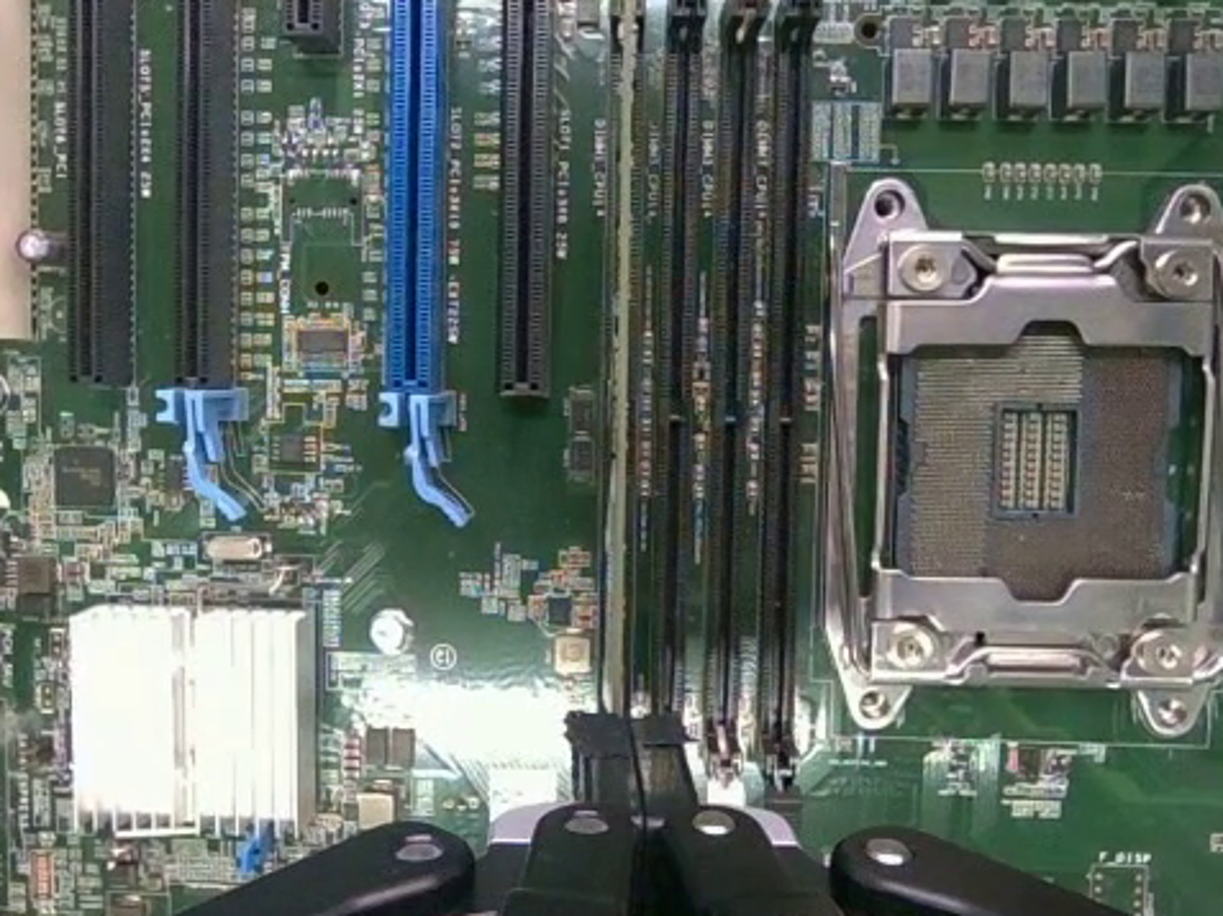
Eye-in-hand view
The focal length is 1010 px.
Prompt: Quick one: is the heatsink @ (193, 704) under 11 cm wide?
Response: yes

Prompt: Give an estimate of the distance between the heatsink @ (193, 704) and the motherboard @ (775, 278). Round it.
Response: 13 cm

